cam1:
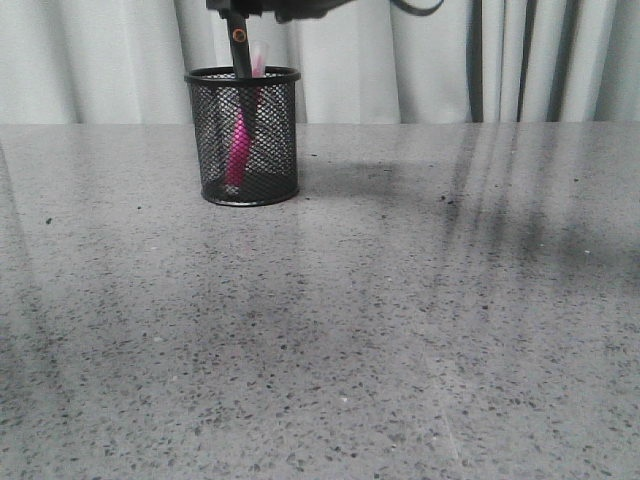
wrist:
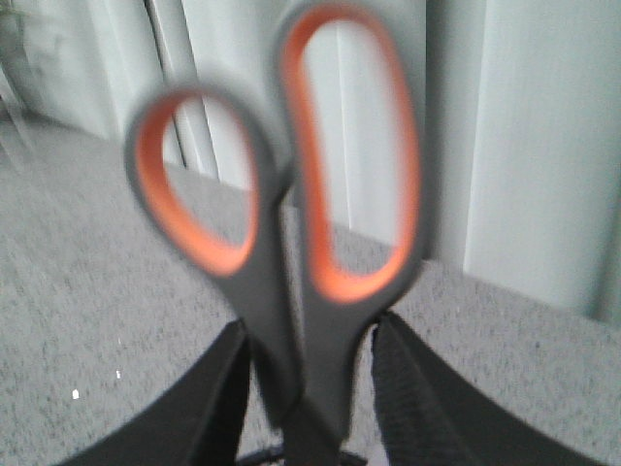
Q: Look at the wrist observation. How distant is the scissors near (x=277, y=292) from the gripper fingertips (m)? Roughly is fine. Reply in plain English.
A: The fingertips are 0.02 m from the scissors near (x=277, y=292).
